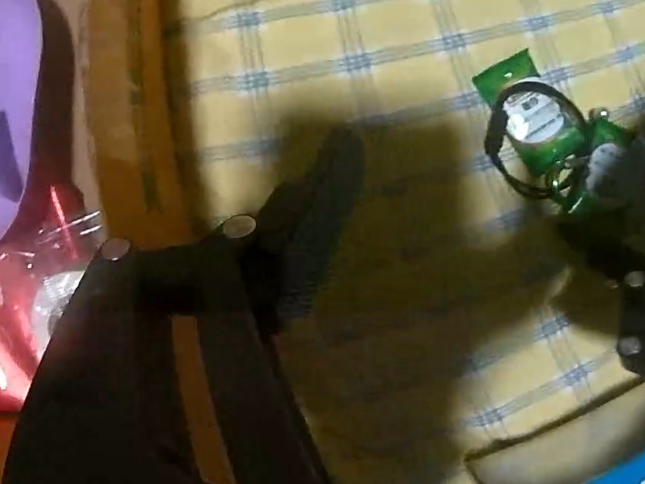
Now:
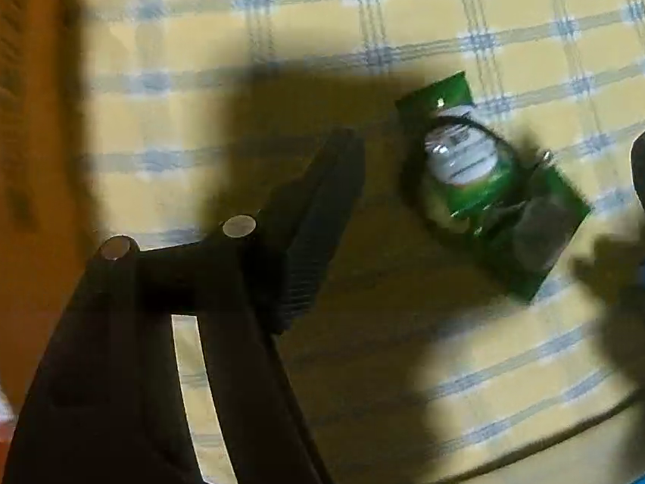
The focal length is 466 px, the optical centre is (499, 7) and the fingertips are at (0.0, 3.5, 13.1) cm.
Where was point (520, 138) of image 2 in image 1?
[580, 101]
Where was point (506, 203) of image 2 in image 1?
[574, 157]
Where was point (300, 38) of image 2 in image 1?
[385, 31]
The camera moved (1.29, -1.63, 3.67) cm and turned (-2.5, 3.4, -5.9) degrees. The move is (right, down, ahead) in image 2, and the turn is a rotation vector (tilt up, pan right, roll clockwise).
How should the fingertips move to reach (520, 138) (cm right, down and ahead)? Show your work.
In image 1: (580, 101)
Lens distortion: small
Corrected for the turn = (580, 101) rotated by (2.5, -3.4, 5.9) degrees = (542, 86)
Shift in y = 86 - 138 = -52 px
Pixels from centre = 86 - 7 = 79 px
Depth = (focal length · move down - pixels from centre · move ahead) / shift = (466 · (-1.63) - 79 · 3.67) / (-52) = (-759.58 - 289.93) / (-52) = -1049.51 / (-52) = 20.2 cm
Right of the camera = (x - centre x) · depth / focal length = (520 - 499) · 20.2 / 466 = 0.9 cm
Down from the camera = (y - centre y) · depth / focal length = (138 - 7) · 20.2 / 466 = 5.7 cm
Offset = (right, down, depth) - fingertips = (0.9, 5.7, 20.2) - (0.0, 3.5, 13.1) = (0.9, 2.2, 7.1) cm
Between the fingers? no
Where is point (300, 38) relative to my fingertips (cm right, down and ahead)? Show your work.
In image 1: (385, 31)
Lens distortion: too large to triangulate
Estimated depth ≈ 17.3 cm
Right of the camera ≈ -7.9 cm
Down from the camera ≈ 1.2 cm
Offset = (right, down, depth) - fingertips = (-7.9, 1.2, 17.3) - (0.0, 3.5, 13.1) = (-7.9, -2.3, 4.2) cm
Between the fingers? no
